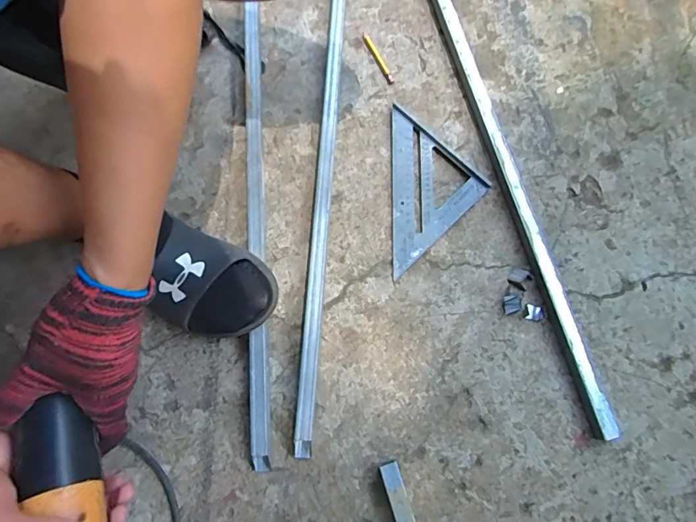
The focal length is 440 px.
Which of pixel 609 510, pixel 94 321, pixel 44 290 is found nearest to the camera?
pixel 94 321

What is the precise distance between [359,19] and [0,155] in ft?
1.74

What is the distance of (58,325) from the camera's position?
12.80 inches

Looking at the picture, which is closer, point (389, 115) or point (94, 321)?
point (94, 321)

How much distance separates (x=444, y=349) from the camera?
0.53 meters

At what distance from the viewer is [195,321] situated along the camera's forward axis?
0.51 metres

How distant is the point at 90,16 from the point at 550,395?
553mm

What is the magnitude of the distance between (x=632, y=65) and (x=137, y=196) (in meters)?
0.69

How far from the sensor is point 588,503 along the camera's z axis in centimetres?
47.5

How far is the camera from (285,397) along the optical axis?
522 mm

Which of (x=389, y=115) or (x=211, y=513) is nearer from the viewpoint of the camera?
(x=211, y=513)

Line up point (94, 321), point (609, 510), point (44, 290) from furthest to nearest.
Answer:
point (44, 290) > point (609, 510) > point (94, 321)

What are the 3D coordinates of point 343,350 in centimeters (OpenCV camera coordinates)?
(-0.5, 10.9, 53.8)

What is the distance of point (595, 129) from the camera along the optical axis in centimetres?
60.6

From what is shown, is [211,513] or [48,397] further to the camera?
[211,513]

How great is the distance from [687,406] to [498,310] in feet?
0.77

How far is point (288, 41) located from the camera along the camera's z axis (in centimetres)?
66.6

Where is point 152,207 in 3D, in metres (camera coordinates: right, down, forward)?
(-0.146, -0.040, 0.335)

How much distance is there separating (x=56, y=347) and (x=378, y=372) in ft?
1.08

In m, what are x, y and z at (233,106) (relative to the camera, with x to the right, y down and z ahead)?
(-0.163, -0.221, 0.636)

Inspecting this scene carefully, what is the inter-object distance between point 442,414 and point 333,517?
16.5 cm

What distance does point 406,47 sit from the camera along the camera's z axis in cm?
66.1

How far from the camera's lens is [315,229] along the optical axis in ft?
1.84
